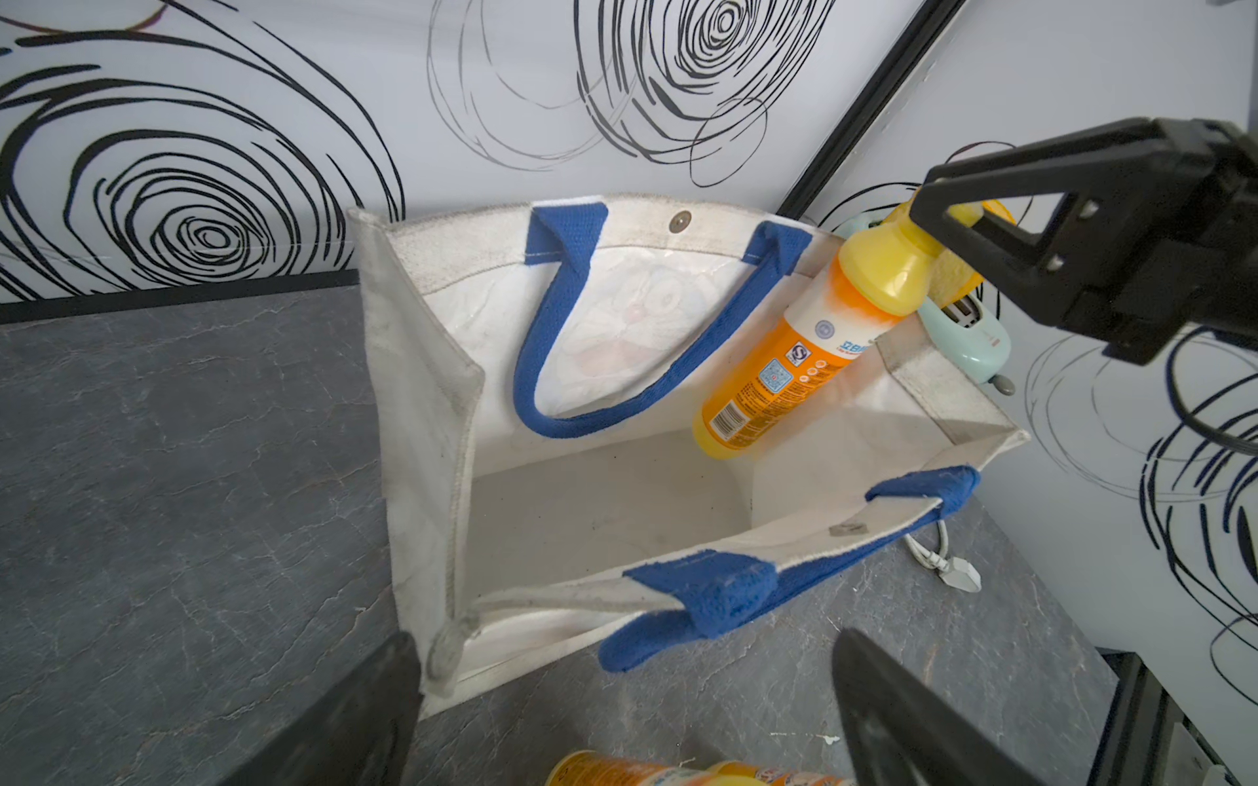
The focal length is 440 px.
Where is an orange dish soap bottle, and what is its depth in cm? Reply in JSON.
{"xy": [871, 287], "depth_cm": 23.6}
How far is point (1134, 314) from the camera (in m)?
0.17
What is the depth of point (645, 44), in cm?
42.3
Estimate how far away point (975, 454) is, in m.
0.23
